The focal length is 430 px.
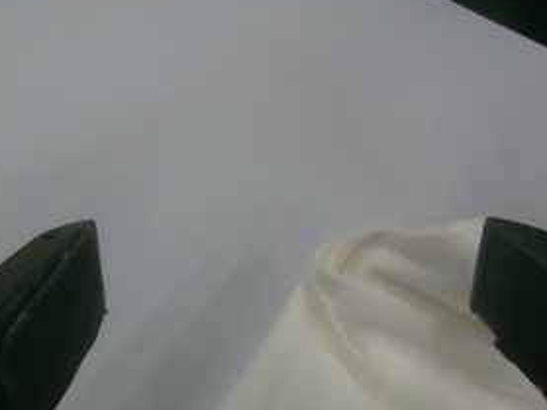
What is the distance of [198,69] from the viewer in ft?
0.833

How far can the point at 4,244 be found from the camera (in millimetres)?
160

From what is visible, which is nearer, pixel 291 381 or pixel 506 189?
pixel 291 381

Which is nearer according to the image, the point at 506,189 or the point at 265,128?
the point at 265,128

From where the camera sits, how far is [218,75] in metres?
0.255

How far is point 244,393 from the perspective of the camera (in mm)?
146

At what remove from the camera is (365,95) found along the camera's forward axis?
0.924 ft

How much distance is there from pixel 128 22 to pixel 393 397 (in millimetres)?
253

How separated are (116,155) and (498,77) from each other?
0.964 ft

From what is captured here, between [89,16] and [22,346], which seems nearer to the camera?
[22,346]

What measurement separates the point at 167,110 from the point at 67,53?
68 mm

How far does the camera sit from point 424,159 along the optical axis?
0.256 meters

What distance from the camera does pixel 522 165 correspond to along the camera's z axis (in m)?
0.275

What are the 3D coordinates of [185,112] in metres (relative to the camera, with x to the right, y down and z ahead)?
(-0.048, -0.050, 0.228)

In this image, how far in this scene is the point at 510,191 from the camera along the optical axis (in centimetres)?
25.7

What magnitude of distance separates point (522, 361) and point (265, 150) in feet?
0.536

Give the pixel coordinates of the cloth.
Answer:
(349,334)

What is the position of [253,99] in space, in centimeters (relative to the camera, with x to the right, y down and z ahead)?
(-1.2, -6.2, 24.9)
